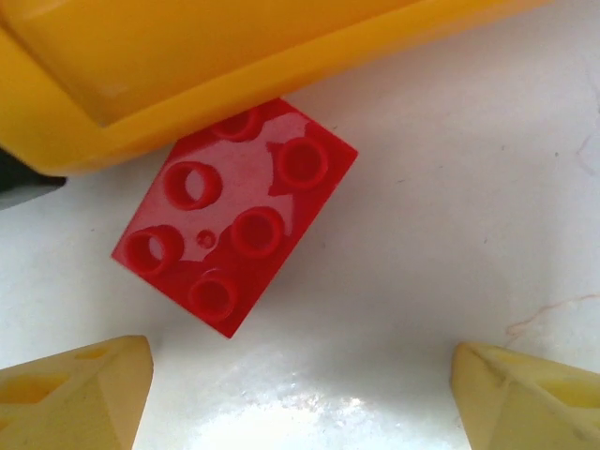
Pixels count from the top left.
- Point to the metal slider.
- I don't see any metal slider in this image.
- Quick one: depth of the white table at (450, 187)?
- 8.7 centimeters
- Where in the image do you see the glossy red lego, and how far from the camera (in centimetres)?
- (235, 216), 7.4 centimeters
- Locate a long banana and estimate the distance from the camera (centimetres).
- I can't spot any long banana.
